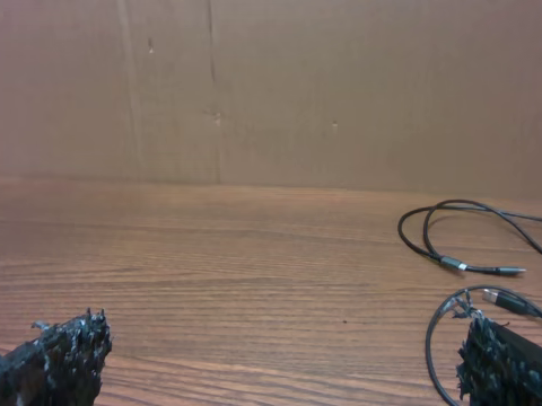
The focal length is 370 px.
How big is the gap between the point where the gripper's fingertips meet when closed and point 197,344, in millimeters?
261

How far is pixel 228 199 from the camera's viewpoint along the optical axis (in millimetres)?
601

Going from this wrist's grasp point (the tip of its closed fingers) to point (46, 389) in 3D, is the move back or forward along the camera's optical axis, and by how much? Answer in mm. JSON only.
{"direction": "back", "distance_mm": 19}

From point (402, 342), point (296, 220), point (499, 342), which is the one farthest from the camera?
point (296, 220)

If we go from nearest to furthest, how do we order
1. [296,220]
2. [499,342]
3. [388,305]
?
[499,342], [388,305], [296,220]

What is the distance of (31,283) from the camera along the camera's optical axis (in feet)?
1.359

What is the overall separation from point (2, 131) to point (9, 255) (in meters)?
0.324

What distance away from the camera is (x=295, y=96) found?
1.892 ft

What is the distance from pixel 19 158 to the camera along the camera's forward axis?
2.275ft

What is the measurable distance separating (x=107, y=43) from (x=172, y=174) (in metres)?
0.229

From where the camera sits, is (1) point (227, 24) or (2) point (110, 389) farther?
(1) point (227, 24)

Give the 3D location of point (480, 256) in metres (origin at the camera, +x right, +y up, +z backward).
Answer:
(0.260, -0.066, -0.439)

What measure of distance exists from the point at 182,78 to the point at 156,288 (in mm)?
347

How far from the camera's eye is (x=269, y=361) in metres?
0.310

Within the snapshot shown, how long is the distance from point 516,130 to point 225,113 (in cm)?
46.4

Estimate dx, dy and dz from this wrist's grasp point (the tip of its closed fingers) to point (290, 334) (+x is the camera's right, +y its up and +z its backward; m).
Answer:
(0.014, -0.086, -0.241)

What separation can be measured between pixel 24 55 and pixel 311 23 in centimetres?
46.7

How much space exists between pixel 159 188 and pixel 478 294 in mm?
506

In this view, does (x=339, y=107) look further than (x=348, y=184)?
No

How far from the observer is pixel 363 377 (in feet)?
0.957

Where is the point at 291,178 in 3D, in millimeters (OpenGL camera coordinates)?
(37, 42, -636)

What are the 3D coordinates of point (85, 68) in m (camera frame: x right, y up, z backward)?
(-0.300, 0.219, -0.604)

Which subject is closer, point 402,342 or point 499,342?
point 499,342

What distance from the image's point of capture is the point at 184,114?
0.614 meters

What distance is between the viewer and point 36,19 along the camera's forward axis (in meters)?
0.582

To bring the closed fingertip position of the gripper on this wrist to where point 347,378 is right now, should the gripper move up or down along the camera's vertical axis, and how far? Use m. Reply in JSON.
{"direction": "down", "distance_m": 0.107}

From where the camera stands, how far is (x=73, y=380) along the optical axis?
84 millimetres
